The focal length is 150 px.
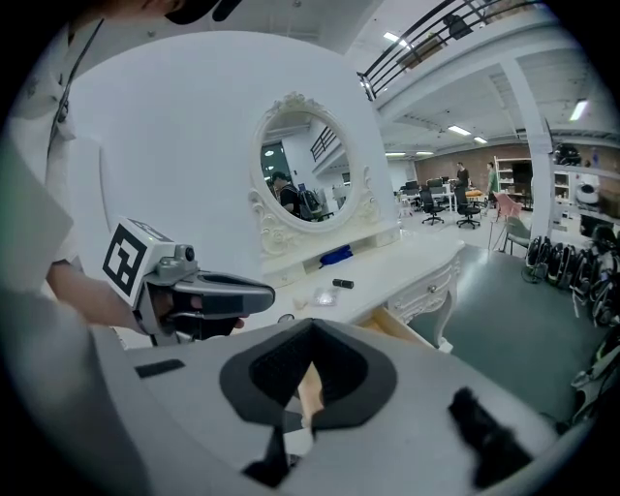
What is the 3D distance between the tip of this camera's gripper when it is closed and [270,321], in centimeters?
36.9

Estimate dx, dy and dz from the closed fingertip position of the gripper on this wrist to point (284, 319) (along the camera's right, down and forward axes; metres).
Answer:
(-0.075, 0.150, 0.278)

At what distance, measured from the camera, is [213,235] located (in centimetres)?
58.1

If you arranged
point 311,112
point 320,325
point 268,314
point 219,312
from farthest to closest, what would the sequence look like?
point 311,112, point 268,314, point 219,312, point 320,325

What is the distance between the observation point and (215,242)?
0.59 meters

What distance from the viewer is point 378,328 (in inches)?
16.80

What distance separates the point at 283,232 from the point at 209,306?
56.0 centimetres

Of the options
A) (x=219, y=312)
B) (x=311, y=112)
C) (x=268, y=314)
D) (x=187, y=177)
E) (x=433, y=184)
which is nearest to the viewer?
(x=219, y=312)

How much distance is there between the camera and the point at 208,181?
1.750 ft

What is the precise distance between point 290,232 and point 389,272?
456 millimetres

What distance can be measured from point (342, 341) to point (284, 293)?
50.7 cm

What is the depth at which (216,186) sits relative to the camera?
548mm

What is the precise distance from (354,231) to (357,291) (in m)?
0.39

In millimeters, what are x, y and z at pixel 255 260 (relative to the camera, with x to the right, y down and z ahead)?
(-273, 59, 658)

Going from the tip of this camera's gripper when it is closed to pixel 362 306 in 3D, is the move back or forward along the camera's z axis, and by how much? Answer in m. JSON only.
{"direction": "forward", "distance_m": 0.268}

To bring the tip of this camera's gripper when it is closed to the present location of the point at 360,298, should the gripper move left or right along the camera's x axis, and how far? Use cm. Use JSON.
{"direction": "right", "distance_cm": 14.6}

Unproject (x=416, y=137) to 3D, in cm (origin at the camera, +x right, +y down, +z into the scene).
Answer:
(315.5, -340.4, 329.1)

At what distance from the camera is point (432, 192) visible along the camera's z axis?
3.87 meters

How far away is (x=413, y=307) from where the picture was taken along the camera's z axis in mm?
468

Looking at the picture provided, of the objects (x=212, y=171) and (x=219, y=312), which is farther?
(x=212, y=171)

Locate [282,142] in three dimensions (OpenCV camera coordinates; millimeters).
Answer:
(-945, -3194, 3846)

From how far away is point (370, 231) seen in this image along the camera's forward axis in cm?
70.4

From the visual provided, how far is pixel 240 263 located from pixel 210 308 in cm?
57.1

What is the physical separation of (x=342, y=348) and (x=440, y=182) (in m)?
6.01

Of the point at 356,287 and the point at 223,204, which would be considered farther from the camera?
the point at 223,204

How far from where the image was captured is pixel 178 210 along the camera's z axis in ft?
1.67
